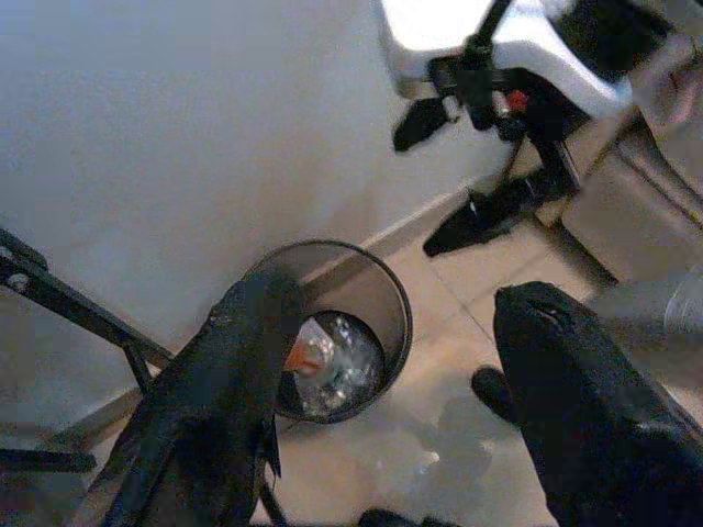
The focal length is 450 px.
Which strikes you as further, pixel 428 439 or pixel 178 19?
pixel 428 439

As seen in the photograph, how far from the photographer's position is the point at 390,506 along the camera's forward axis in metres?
0.75

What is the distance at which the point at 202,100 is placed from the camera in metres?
0.41

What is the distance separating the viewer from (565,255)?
35.98 inches

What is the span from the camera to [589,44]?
0.537 ft

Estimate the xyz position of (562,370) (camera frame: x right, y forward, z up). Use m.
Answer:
(0.034, 0.073, -0.018)

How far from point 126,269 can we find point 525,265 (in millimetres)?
723

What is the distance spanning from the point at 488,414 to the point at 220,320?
2.700 feet

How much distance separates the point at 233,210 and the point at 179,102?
6.94 inches

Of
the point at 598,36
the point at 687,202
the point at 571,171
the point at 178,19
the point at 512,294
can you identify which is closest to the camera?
the point at 512,294

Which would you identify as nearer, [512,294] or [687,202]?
[512,294]

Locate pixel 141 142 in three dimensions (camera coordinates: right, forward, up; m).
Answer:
(-0.195, 0.406, 0.110)

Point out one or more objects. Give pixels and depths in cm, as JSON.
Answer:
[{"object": "bottle", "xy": [305, 352], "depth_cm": 80.3}, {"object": "bin", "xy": [390, 296], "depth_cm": 72.1}]

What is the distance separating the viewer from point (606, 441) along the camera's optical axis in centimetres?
6.3

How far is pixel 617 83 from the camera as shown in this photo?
16.7 cm

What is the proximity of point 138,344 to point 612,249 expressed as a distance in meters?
0.85

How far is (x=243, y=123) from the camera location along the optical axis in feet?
1.52

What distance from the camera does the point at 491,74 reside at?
170 mm
